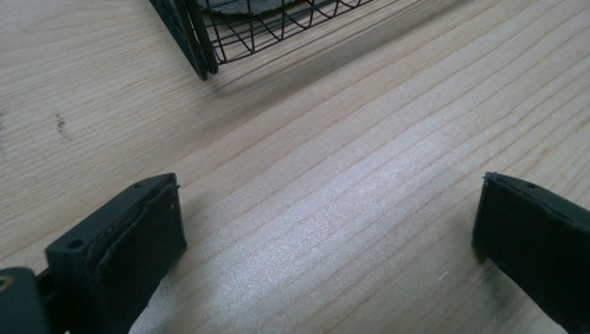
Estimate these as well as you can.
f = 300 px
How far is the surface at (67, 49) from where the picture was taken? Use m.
~0.139 m.
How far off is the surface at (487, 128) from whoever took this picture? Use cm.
~11.6 cm.
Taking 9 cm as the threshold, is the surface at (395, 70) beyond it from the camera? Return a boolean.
True
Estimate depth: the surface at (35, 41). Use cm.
~14.2 cm.
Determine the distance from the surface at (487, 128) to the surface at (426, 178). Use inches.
~1.4 in.
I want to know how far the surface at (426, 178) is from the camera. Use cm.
~10.7 cm.
